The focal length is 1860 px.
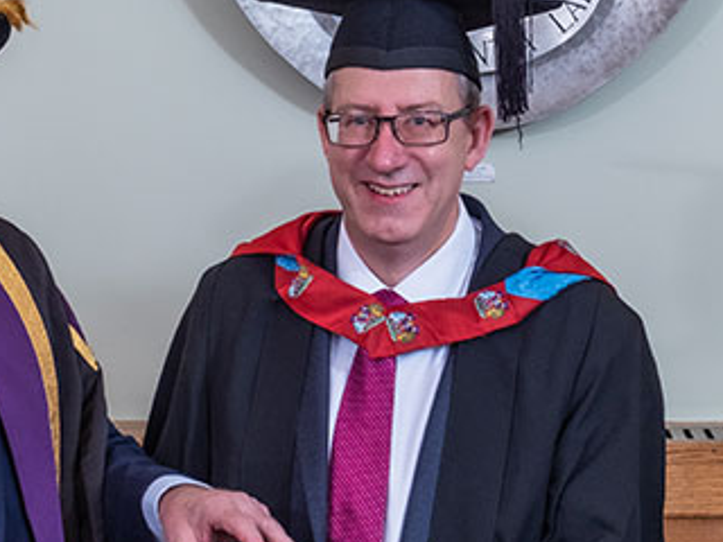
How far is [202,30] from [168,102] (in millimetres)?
159

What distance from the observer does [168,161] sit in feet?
12.2

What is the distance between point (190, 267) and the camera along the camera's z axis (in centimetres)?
372

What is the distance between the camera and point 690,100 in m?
3.69

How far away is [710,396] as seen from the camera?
3.70 metres

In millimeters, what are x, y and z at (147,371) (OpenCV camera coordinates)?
(-426, 201, 3721)

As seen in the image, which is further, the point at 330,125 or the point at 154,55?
the point at 154,55

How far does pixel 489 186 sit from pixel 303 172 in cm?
37

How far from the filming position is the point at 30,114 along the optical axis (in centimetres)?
372

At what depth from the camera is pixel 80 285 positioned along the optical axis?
3.74 m

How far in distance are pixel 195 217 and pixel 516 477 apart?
4.55 ft

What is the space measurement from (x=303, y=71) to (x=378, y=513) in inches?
52.0

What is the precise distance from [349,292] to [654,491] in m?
0.52

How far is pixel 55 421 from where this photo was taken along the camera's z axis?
2.55 meters

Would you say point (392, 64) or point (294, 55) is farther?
point (294, 55)

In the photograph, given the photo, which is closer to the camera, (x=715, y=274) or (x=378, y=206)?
(x=378, y=206)

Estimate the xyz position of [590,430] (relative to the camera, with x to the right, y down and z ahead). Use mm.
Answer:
(316, 219, 2547)

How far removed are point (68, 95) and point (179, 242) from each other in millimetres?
366

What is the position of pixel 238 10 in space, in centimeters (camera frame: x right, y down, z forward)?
(-24, -52, 369)

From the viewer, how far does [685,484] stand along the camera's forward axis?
3.44m

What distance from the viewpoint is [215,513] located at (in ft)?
8.02
